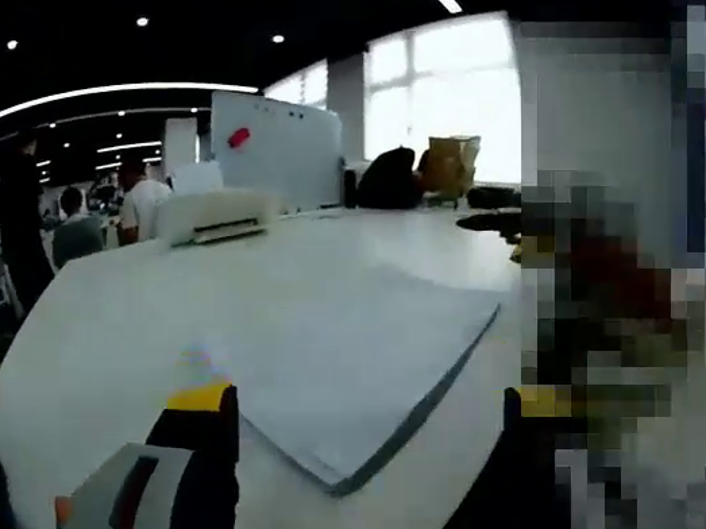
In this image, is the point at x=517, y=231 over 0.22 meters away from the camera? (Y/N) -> Y
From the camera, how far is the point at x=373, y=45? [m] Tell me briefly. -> Roughly 2.65 meters.
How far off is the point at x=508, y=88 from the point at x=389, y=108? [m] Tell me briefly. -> Somewhere around 1.31 meters.
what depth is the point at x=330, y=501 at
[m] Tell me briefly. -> The point at x=330, y=501 sits about 0.11 meters away.
